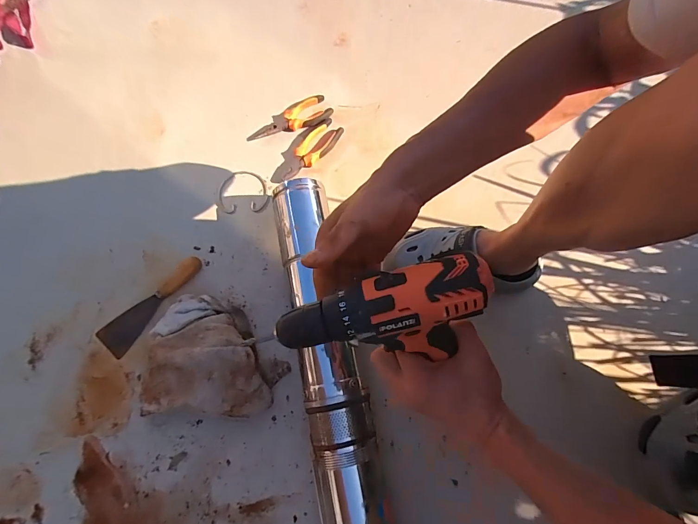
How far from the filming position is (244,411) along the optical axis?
49.0 centimetres

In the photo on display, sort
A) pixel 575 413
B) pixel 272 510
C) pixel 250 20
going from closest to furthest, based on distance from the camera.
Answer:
1. pixel 272 510
2. pixel 575 413
3. pixel 250 20

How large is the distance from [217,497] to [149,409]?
160 mm

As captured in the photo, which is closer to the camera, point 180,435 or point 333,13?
point 180,435

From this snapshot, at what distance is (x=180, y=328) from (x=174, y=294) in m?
0.07

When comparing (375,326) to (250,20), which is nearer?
(375,326)

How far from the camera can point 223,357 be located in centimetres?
48.9

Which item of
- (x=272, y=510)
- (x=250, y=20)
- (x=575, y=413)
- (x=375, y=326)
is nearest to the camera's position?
(x=375, y=326)

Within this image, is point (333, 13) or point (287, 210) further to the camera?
point (333, 13)

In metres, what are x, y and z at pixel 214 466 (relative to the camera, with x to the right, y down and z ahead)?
(-0.197, 0.298, 0.502)

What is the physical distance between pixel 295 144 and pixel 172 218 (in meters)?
0.26

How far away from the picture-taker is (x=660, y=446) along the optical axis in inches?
19.96

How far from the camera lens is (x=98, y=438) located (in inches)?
19.97

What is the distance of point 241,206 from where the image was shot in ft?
2.06

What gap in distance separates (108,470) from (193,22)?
0.84 metres

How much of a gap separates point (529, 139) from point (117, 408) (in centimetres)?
65.5

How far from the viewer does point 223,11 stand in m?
0.76

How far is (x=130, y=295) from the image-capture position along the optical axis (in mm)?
573

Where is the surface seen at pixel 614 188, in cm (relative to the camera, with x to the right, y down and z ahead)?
(20.1, -5.6, 26.0)

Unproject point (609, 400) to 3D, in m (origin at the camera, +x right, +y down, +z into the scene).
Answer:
(0.417, 0.222, 0.549)

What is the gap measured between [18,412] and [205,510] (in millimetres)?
317

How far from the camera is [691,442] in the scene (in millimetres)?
469

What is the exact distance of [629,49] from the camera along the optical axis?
0.28 metres
